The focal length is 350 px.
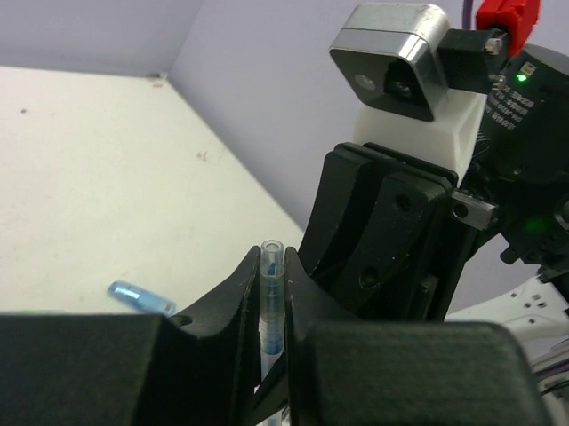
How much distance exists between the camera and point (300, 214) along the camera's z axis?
816mm

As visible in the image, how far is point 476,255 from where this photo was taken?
2.160ft

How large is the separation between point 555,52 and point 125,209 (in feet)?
1.729

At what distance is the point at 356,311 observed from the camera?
153 mm

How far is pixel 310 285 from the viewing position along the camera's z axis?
10.1cm

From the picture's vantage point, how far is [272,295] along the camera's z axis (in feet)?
0.410

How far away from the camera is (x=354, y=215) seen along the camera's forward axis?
15.8cm

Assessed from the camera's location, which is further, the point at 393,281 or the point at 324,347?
the point at 393,281

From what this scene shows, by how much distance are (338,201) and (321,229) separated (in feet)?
0.051

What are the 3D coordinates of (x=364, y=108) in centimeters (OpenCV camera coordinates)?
(3.6, -5.1, 16.6)

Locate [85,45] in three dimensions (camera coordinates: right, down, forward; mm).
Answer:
(-403, -336, 677)

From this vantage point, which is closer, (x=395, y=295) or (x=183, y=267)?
(x=395, y=295)

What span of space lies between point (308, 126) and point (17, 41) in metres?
0.541

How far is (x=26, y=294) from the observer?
1.224ft

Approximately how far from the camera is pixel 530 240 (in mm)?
226

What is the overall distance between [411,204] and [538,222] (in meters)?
0.145

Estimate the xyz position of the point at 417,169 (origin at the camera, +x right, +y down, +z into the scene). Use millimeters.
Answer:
(52, -19, 142)

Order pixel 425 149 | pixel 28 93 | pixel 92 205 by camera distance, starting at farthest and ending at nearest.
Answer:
pixel 28 93
pixel 92 205
pixel 425 149

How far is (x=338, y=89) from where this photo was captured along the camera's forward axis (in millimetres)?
702

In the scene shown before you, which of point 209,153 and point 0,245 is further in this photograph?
point 209,153

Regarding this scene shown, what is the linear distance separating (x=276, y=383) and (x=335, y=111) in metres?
0.648

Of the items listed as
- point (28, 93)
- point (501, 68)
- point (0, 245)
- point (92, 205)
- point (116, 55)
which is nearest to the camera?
point (501, 68)

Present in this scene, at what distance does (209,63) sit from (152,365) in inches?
35.59
